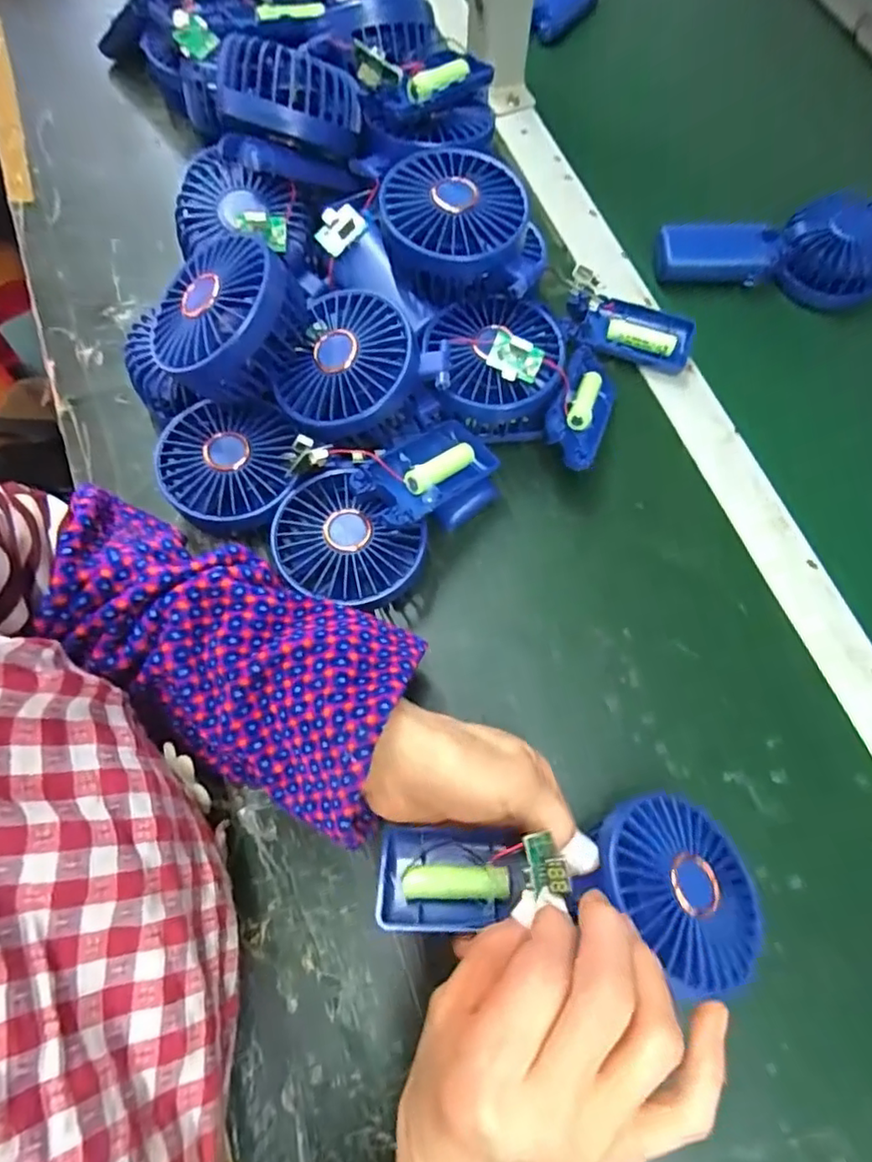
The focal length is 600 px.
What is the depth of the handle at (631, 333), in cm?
44.6
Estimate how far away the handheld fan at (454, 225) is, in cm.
37.0
